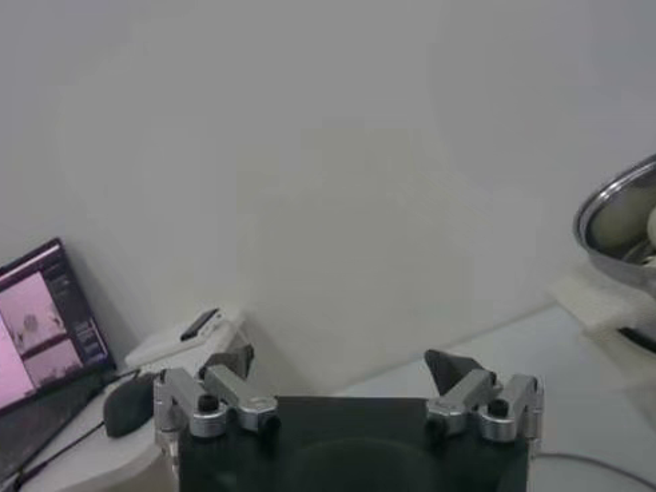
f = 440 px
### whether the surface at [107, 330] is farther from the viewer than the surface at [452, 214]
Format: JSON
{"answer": true}

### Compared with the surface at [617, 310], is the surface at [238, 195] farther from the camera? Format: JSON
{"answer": true}

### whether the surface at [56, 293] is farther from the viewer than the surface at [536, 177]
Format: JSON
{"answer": true}

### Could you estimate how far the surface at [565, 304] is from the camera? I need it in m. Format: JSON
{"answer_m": 0.335}

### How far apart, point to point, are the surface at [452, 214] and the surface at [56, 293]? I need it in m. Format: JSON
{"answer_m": 0.674}

